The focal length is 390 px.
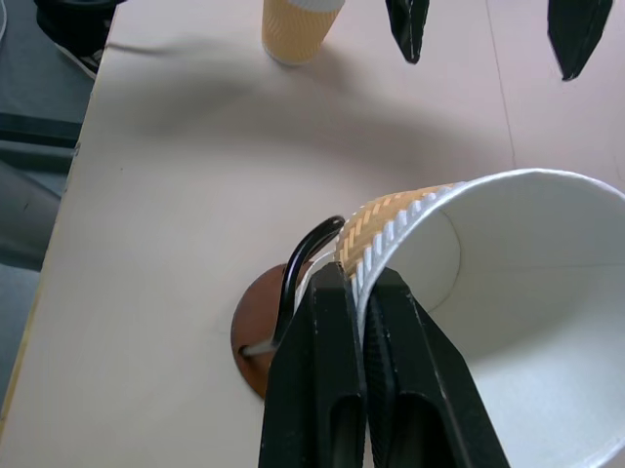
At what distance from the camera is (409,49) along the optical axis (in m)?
0.147

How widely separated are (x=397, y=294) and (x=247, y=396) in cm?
21.4

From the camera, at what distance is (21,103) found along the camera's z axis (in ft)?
3.105

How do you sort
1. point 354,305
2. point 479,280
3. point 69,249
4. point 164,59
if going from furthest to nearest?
point 164,59, point 69,249, point 479,280, point 354,305

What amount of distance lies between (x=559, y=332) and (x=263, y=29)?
317mm

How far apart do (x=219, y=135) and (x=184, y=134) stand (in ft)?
0.089

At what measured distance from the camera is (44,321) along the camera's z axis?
0.778 ft

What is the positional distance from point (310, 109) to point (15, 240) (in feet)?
1.133

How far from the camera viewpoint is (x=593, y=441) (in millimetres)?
91

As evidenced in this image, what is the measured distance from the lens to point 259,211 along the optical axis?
0.982ft

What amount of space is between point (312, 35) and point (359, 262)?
28.9 centimetres

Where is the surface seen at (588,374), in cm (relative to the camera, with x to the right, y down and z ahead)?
(7.4, 3.7, 10.0)

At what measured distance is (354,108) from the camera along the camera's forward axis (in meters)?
0.360

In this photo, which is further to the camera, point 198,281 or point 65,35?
point 65,35

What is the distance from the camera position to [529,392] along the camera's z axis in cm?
10.7

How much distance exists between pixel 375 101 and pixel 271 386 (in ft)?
1.152

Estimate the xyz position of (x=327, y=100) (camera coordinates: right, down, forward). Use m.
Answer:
(0.018, -0.123, 0.353)

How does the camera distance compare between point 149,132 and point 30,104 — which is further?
point 30,104

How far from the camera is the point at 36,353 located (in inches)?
9.08

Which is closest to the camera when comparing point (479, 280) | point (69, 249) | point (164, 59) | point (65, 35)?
point (479, 280)

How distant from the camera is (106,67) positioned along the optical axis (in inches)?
11.84

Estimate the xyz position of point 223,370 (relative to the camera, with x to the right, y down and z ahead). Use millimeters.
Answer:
(-56, 91, 254)

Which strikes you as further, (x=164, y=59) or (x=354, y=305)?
(x=164, y=59)
